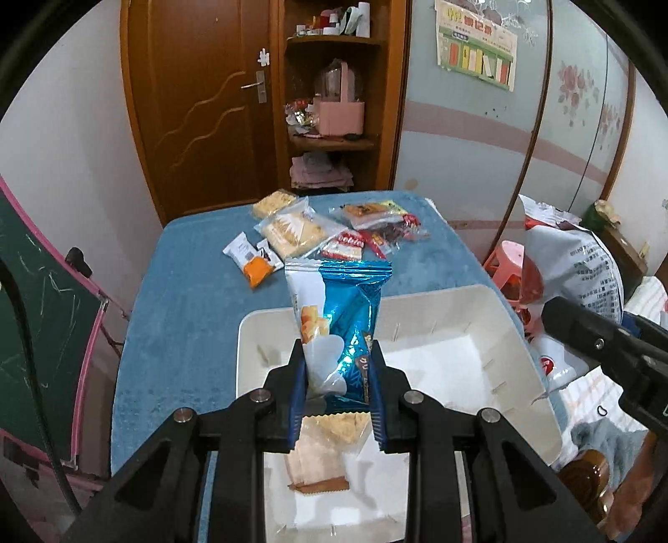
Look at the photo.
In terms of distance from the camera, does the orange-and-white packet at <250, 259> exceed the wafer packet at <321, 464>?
yes

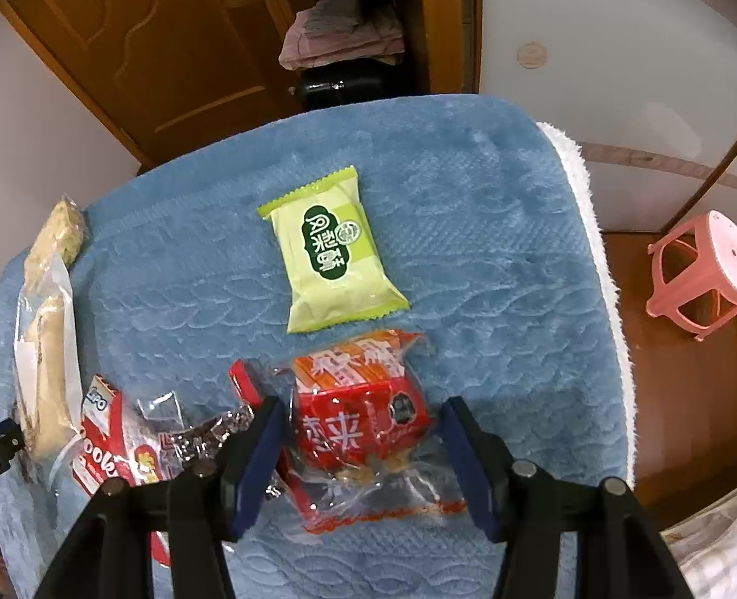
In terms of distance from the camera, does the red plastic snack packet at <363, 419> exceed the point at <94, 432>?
no

